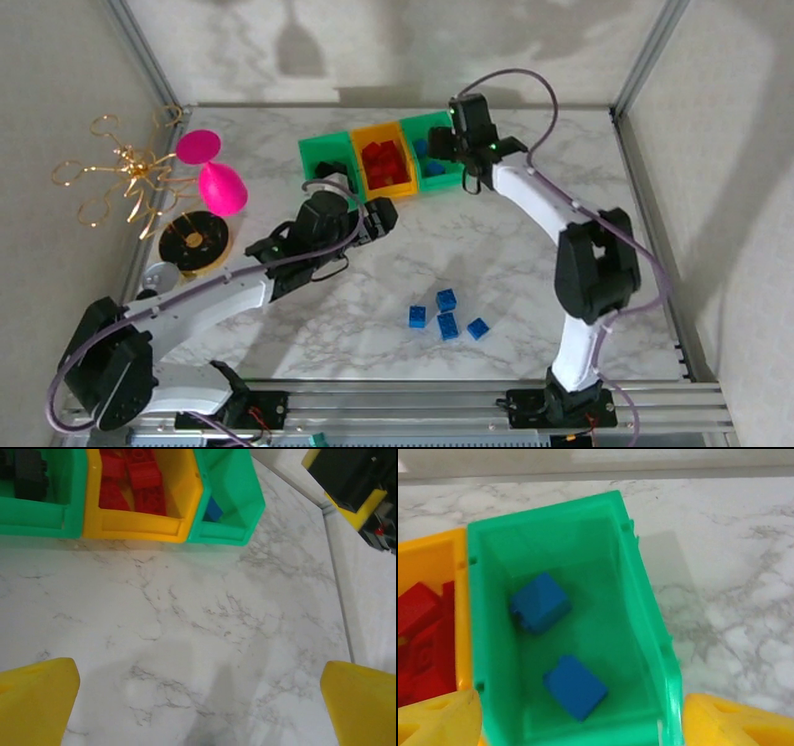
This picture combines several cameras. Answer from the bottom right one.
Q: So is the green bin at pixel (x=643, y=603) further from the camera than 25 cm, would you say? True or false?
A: False
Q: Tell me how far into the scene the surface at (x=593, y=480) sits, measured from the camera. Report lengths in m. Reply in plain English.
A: Looking through the camera, the surface at (x=593, y=480) is about 0.336 m away.
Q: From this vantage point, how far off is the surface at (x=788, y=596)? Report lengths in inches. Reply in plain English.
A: The estimated depth of the surface at (x=788, y=596) from the camera is 10.7 in.
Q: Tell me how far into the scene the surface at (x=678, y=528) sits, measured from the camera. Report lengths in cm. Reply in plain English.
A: The depth of the surface at (x=678, y=528) is 30.5 cm.
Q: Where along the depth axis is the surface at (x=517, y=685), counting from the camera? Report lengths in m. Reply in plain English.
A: The surface at (x=517, y=685) appears at a camera distance of 0.240 m.
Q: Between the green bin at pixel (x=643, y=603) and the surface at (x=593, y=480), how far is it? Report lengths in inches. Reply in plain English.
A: The Euclidean distance from the surface at (x=593, y=480) to the green bin at pixel (x=643, y=603) measures 7.7 in.
